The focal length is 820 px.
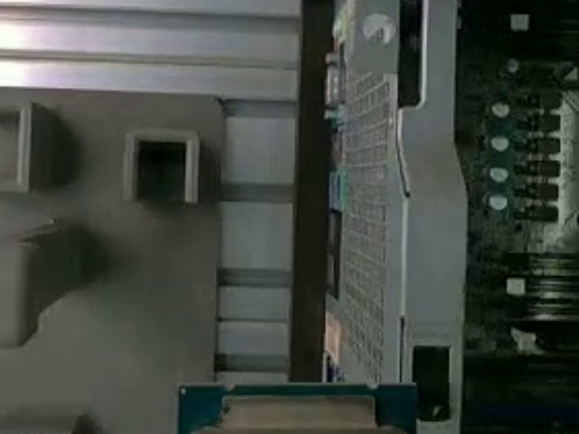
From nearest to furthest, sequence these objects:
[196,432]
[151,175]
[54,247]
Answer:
[196,432] < [54,247] < [151,175]

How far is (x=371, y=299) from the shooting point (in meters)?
0.267

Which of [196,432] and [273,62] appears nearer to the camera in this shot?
[196,432]

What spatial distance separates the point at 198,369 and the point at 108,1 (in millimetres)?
177

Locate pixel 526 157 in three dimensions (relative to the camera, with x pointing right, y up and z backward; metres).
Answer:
(0.106, 0.027, -0.372)

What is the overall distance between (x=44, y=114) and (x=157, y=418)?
147mm

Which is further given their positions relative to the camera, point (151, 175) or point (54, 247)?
point (151, 175)

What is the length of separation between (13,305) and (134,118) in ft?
0.514

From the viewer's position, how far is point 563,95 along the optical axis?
37.2cm

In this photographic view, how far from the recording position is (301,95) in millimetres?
366

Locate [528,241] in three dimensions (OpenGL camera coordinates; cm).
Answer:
(10.7, -1.1, -37.5)

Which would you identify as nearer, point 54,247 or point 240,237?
point 54,247

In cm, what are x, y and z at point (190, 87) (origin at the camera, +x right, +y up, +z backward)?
(-4.7, 6.1, -38.0)

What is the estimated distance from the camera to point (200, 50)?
380mm

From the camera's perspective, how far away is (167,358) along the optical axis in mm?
378

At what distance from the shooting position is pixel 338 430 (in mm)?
153

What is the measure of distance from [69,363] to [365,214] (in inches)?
6.74

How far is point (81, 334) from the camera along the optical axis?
374 millimetres

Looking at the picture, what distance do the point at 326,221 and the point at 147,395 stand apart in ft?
0.377

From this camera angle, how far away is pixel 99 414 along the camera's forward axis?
1.235ft

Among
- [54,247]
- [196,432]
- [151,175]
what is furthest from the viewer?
[151,175]

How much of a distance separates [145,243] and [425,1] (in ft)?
0.632

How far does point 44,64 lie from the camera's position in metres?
0.373
